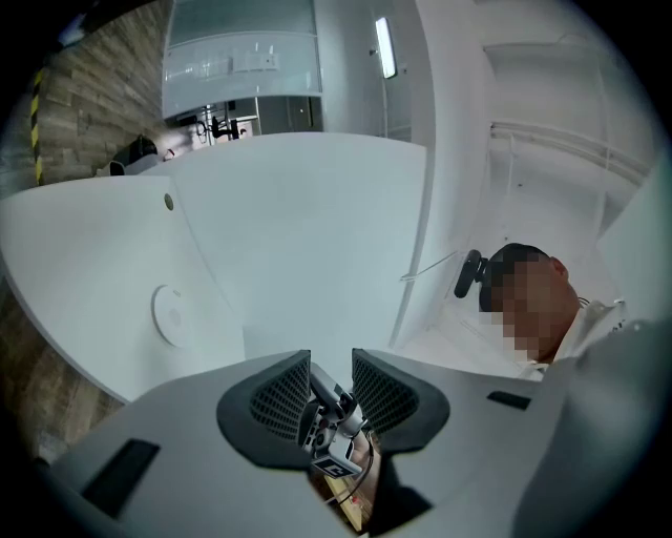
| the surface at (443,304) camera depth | 223.1 centimetres |
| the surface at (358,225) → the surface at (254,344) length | 102.3 centimetres |
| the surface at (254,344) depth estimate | 94.4 centimetres |
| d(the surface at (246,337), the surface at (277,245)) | 64.3 centimetres |
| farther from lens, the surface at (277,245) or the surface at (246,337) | the surface at (246,337) |
